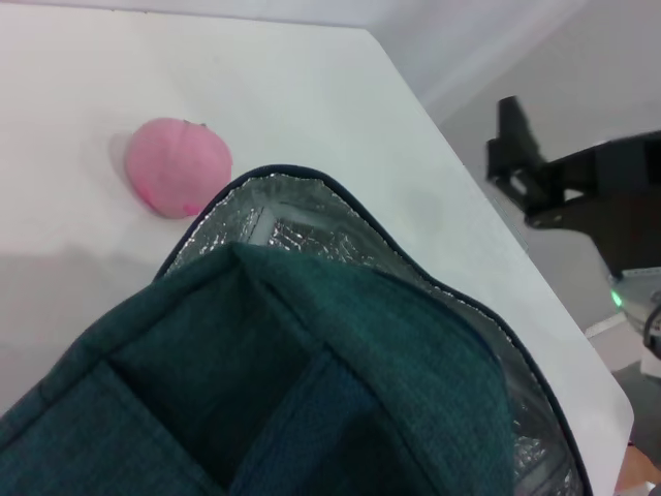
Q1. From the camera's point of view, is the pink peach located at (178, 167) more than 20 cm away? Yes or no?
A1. yes

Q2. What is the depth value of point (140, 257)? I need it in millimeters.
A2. Looks like 373 mm.

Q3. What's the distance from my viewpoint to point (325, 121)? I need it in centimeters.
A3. Its depth is about 61.5 cm.

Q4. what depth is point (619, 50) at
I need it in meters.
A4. Close to 1.366 m.

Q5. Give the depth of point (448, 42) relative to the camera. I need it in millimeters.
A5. Close to 1028 mm.

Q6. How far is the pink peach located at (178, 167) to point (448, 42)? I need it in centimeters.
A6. About 75.6 cm apart.

